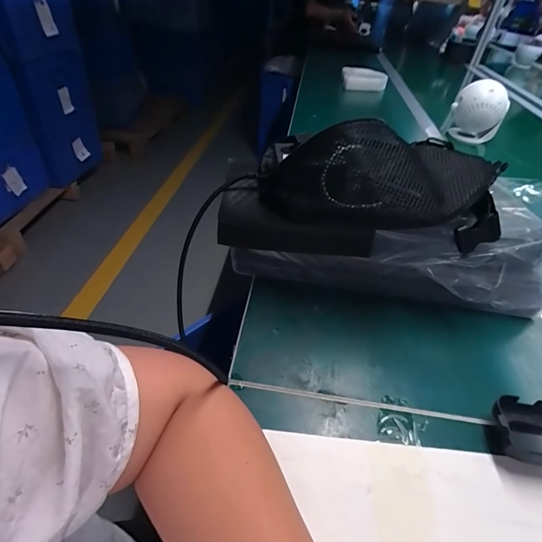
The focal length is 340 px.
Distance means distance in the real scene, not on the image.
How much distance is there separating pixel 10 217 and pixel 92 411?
171.9 cm

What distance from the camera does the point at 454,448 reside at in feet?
0.933

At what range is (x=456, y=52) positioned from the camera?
1.726 meters

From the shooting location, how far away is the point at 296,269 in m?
0.414

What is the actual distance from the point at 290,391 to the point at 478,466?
0.160 metres

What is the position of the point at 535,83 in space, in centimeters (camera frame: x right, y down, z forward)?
(157.1, -111.6, 204.4)

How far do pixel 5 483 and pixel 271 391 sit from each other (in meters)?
0.204

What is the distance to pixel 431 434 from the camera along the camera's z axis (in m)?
0.292

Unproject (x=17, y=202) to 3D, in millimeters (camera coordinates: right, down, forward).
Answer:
(-1097, -296, 1491)

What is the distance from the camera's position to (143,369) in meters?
0.229

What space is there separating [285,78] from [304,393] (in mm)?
2028

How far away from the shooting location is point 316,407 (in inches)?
11.92

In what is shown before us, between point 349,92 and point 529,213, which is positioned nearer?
point 529,213

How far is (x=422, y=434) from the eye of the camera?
292 mm

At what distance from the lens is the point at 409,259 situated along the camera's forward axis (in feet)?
1.231

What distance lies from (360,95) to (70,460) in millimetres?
1269

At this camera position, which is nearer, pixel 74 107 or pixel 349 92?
pixel 349 92

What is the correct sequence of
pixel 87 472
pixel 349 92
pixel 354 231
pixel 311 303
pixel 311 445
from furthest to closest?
pixel 349 92 → pixel 311 303 → pixel 354 231 → pixel 311 445 → pixel 87 472

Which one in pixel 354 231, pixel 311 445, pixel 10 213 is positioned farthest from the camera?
pixel 10 213

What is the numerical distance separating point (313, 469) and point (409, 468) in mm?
76

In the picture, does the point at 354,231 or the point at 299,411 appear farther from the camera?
the point at 354,231

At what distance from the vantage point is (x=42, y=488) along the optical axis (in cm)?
15.7

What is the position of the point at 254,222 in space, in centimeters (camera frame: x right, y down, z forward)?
(-1.8, -5.2, 36.8)
